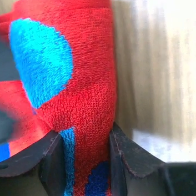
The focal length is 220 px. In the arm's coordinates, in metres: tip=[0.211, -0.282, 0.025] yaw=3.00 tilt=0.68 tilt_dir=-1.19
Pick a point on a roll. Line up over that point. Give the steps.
Roll: pixel (85, 75)
Spot straight below the gripper: (95, 117)
Gap right in the picture ≈ 0.010 m (measured in the arm's xy plane; from this camera angle, the point appears left of the landing spot)
Gap up in the picture ≈ 0.039 m
Picture right, in the arm's axes = (cos(yaw), sin(yaw)) = (cos(3.00), sin(3.00)) = (-0.990, 0.141)
Picture up, in the arm's axes = (-sin(yaw), cos(yaw)) = (-0.141, -0.990)
Move = gap right × picture right + gap up × picture up = 0.010 × (-0.990, 0.141) + 0.039 × (-0.141, -0.990) = (-0.015, -0.037) m
New position = tip + move = (0.211, -0.282) + (-0.015, -0.037) = (0.196, -0.319) m
Distance to move = √((-0.015)² + (-0.037)²) = 0.040 m
Lined up before moving (within 0.02 m)? 0.040 ≥ 0.02, so no
